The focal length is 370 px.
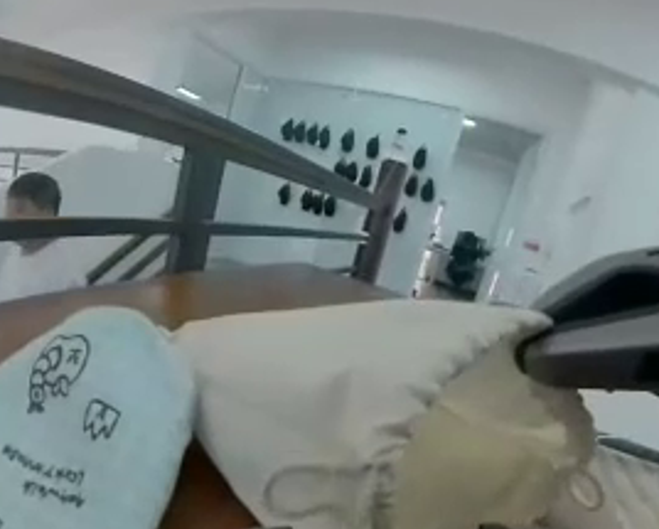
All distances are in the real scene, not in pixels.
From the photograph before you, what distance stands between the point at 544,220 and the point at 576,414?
3385mm

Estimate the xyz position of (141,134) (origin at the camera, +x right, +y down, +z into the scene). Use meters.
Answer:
(-0.322, -0.231, 0.623)

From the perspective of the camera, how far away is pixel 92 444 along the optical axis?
0.429ft

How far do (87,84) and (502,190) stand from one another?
17.001 feet

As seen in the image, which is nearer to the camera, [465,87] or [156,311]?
[156,311]

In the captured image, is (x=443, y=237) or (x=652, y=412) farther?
(x=443, y=237)

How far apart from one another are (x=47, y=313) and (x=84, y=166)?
84.30 inches

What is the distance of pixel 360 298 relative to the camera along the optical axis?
730 millimetres

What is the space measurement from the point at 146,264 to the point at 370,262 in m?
1.55

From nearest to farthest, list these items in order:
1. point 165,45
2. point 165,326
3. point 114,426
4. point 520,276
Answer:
point 114,426 < point 165,326 < point 520,276 < point 165,45

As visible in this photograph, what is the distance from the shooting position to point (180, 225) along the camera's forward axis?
0.78 m

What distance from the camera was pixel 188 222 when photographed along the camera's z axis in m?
0.79

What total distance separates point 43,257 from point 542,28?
117.71 inches

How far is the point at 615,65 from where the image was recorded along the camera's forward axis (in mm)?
1694

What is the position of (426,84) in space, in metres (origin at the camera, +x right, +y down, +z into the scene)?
(0.981, -1.954, 3.834)

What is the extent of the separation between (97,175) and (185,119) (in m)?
1.85

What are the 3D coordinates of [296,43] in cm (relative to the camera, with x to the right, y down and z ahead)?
(-40.6, -247.5, 403.0)

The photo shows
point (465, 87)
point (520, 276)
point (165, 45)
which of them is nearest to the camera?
point (520, 276)

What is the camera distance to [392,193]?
2.29 metres

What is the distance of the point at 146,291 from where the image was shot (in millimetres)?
469

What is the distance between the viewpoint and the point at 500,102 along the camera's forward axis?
3.55 m

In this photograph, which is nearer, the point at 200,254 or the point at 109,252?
the point at 200,254

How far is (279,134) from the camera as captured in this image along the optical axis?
4.69 meters
